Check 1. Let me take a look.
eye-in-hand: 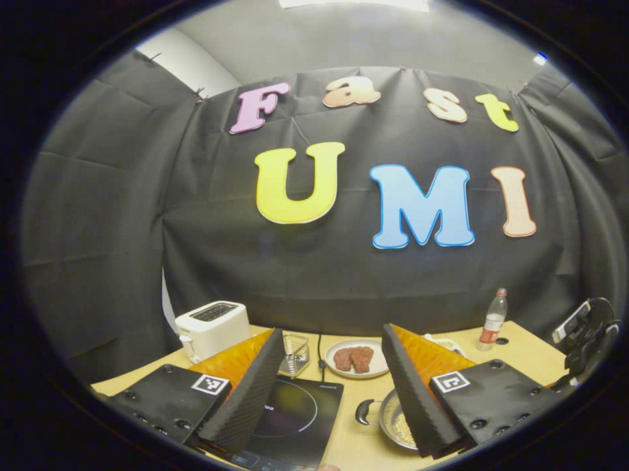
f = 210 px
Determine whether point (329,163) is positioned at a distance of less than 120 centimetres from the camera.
yes

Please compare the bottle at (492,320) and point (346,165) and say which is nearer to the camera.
the bottle at (492,320)

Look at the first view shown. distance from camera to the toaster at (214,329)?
Its depth is about 46.4 centimetres.

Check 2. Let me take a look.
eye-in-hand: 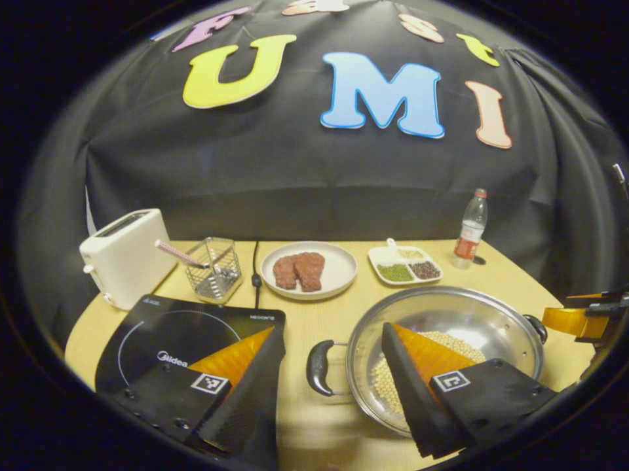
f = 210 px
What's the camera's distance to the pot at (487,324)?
It's about 22.5 centimetres away.

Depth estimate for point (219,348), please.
21.2 centimetres or so.

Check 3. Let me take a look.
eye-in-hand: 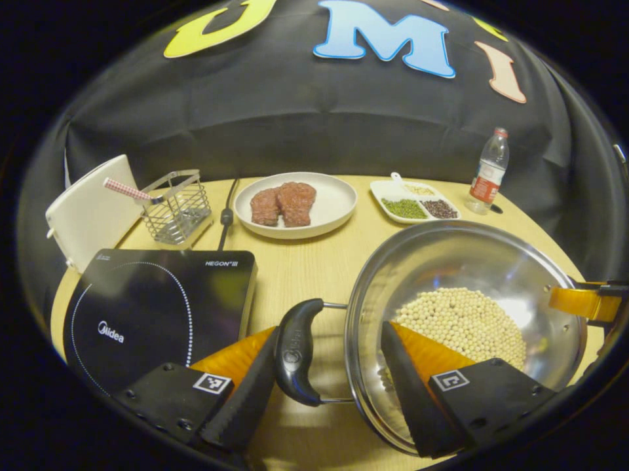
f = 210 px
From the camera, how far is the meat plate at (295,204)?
Maybe 34.8 centimetres.

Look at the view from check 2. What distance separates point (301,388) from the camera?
About 20.5 centimetres.

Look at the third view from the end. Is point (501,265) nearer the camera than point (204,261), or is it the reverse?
Point (501,265), I think.

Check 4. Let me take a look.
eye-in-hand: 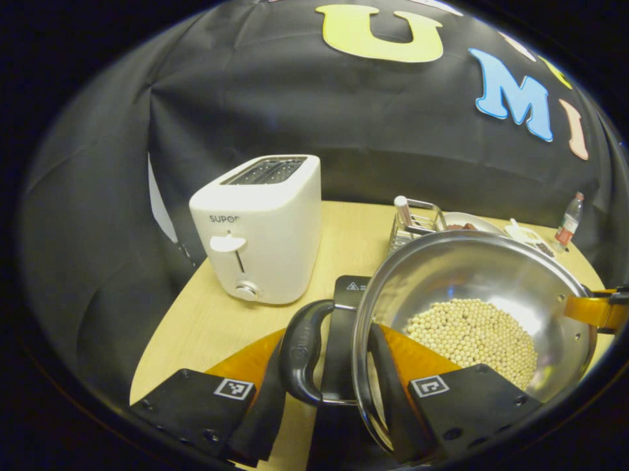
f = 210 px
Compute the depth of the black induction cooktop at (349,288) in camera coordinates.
24.3 centimetres from the camera.

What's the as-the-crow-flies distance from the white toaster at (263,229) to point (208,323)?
Best guess: 19.5 centimetres.

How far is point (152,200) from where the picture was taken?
Roughly 54.3 centimetres from the viewpoint.

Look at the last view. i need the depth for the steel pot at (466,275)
Roughly 20.1 centimetres.

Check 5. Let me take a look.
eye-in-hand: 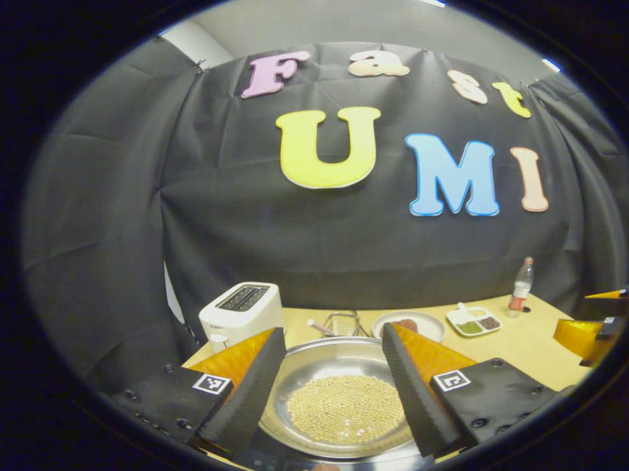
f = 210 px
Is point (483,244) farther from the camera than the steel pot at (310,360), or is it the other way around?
The farther one is point (483,244).

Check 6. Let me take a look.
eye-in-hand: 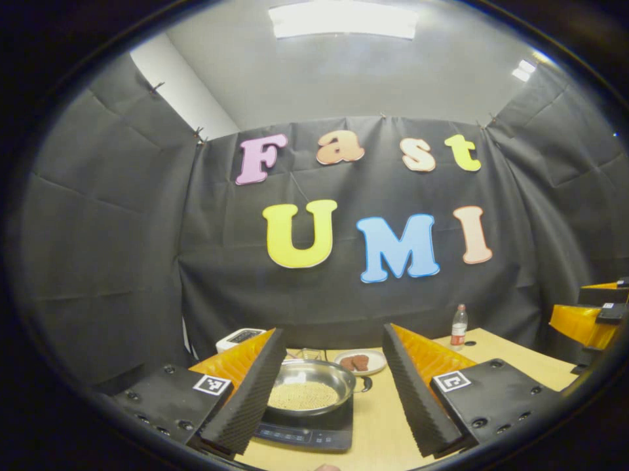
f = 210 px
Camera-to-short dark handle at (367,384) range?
Depth: 50.8 centimetres.

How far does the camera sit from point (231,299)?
96.7 centimetres.

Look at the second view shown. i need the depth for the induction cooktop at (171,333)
Estimated at 22.1 centimetres.

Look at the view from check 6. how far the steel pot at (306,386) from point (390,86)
Approximately 316.8 centimetres.

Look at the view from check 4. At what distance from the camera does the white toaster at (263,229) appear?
20.4 centimetres, roughly.

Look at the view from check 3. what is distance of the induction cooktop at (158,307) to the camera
Close to 14.1 centimetres.

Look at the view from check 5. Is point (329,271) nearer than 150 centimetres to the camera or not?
yes

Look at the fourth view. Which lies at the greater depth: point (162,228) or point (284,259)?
I'd go with point (162,228).

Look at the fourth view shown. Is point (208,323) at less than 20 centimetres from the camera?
no

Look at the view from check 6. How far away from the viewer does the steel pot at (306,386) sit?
I'd estimate 46.4 centimetres.

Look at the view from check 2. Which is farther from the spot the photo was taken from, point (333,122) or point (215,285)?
Point (333,122) is further.

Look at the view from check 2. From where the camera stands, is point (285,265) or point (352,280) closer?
That's point (352,280).

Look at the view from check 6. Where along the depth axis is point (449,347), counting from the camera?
Estimated at 62.2 centimetres.

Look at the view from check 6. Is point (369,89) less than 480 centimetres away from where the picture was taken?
yes

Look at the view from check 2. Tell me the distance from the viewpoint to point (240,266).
It's roughly 50.1 centimetres from the lens.

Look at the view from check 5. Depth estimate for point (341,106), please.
Maybe 63.0 centimetres.

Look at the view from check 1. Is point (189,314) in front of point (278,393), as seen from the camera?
no

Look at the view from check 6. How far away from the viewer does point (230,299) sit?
I'd say 96.7 centimetres.

